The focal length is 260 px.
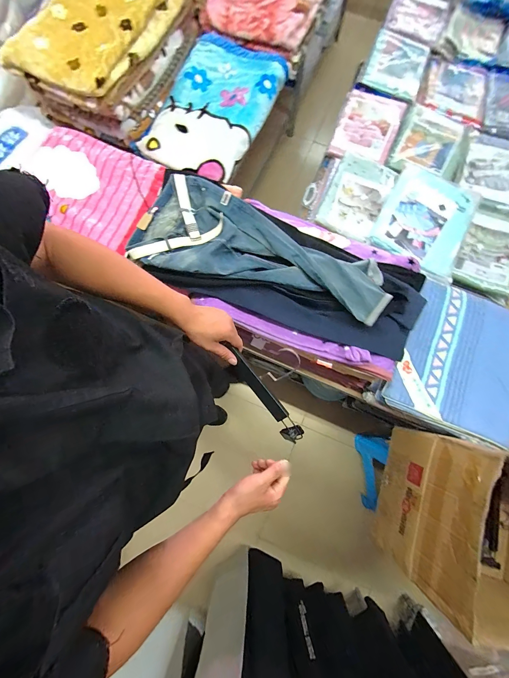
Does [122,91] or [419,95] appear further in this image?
[419,95]

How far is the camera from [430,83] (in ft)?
3.961

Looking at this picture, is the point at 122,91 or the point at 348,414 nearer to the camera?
the point at 122,91

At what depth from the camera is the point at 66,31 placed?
1056 millimetres

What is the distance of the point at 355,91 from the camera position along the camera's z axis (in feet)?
3.859

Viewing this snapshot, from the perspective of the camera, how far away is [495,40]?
1.266m

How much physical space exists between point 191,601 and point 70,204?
172.9cm

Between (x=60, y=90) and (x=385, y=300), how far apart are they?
147.0 centimetres

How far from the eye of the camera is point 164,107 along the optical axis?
3.891ft

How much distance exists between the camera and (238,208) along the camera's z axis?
89.4cm

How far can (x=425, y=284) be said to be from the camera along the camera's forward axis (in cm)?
94.9

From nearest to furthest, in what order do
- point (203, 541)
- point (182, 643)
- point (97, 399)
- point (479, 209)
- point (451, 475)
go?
point (97, 399) → point (203, 541) → point (451, 475) → point (182, 643) → point (479, 209)

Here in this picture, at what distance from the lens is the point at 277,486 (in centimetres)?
46.9

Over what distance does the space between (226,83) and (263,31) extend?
0.951 feet

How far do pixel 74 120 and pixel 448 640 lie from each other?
2773 mm

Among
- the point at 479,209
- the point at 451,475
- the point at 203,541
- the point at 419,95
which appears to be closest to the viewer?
the point at 203,541

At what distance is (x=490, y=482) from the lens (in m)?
0.610

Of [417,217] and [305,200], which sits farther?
[305,200]

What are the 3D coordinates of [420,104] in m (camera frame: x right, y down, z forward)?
(0.728, -1.028, 1.154)

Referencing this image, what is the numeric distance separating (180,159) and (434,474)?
1.493 meters

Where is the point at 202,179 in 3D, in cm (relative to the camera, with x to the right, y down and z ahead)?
(-18.1, -55.3, 91.3)

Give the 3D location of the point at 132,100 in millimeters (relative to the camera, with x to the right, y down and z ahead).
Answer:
(-508, -994, 1098)

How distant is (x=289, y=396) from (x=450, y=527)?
903 millimetres
